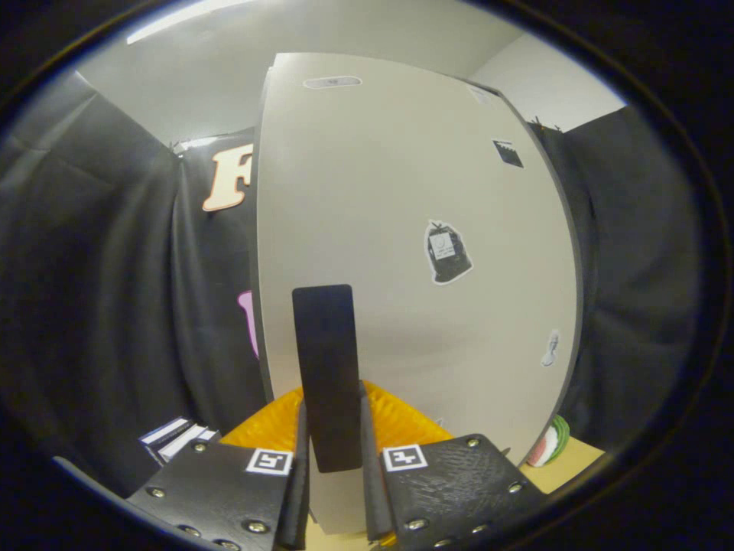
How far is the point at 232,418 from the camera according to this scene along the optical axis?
0.631 metres

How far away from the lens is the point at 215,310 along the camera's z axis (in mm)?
699

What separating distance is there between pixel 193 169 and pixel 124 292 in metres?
0.631

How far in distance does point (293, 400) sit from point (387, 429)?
5.3 centimetres

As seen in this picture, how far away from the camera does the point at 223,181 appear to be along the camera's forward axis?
78.3 cm

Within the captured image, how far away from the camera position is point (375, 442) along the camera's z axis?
0.076 metres

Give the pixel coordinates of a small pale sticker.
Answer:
(551, 349)

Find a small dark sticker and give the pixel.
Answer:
(508, 154)

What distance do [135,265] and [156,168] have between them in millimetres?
444

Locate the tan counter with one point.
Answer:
(565, 466)

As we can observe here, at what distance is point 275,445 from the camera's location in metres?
0.070

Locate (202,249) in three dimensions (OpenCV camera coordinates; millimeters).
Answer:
(-557, -108, 725)

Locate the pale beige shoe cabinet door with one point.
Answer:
(408, 191)

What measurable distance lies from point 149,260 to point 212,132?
0.736 metres

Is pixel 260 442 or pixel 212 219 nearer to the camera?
pixel 260 442

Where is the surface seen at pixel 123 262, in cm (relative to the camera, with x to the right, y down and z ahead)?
(-71.8, -5.6, 48.1)

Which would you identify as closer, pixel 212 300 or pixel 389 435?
pixel 389 435

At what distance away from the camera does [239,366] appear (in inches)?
26.85

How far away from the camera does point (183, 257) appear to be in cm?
69.0

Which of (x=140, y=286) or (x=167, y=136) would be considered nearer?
(x=140, y=286)

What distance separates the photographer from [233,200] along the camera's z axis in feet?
2.560
